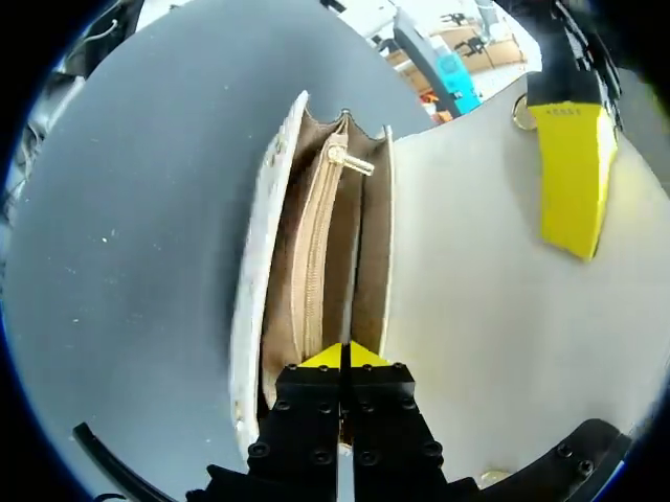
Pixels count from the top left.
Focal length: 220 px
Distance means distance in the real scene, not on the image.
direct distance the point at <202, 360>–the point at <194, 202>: 14cm
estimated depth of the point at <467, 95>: 86cm
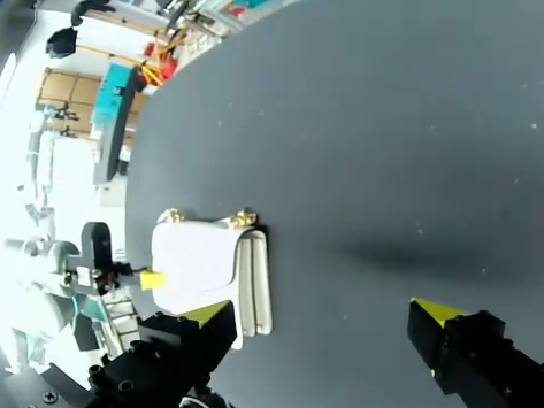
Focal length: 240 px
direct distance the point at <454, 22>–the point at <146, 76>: 332cm
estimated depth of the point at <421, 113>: 17cm
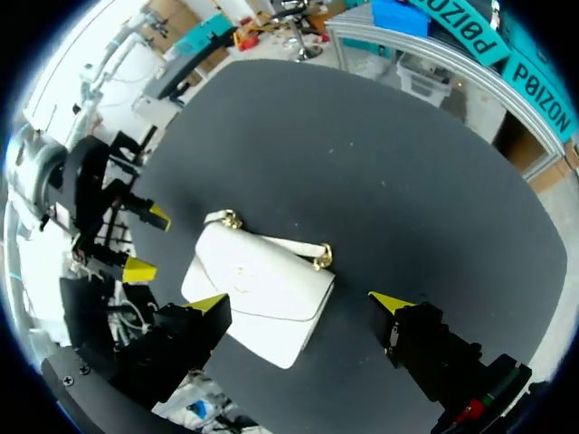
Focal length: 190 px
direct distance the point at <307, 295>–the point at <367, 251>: 10cm
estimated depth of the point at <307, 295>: 20cm
